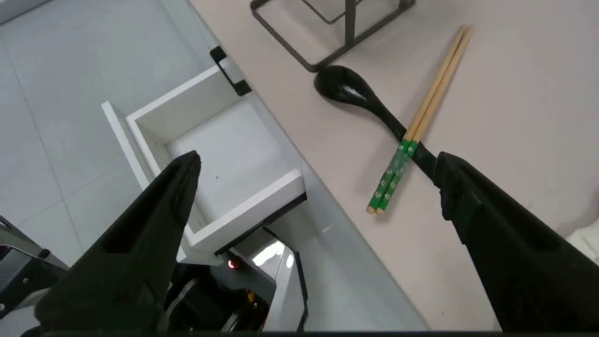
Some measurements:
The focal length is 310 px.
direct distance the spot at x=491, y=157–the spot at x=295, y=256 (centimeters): 60.7
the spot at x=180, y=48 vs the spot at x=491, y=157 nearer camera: spot at x=491, y=157
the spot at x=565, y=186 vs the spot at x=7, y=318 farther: spot at x=7, y=318
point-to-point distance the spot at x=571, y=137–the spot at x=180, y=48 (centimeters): 131.7
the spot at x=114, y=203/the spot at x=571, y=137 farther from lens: spot at x=114, y=203
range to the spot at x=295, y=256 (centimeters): 80.5
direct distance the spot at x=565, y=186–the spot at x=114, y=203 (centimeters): 128.8
